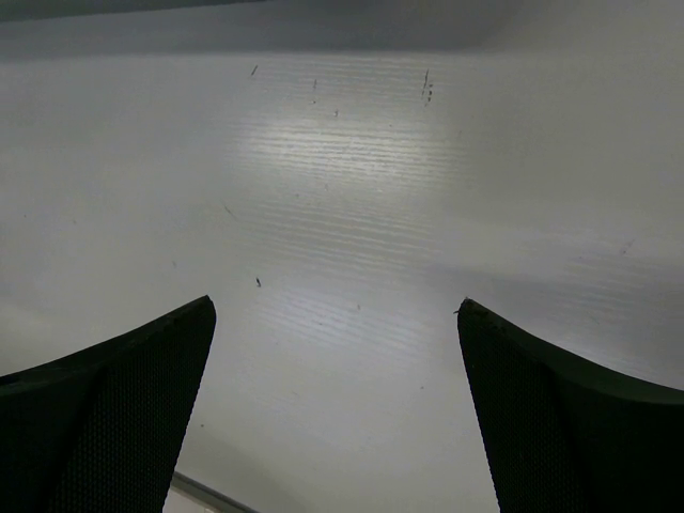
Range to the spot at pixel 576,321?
0.22 metres
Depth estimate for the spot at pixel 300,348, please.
0.30 metres
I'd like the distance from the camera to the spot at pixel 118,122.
0.33 metres
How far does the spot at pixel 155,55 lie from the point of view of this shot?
0.30 metres
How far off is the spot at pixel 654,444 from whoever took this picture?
0.05 metres
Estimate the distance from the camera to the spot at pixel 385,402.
0.28 metres
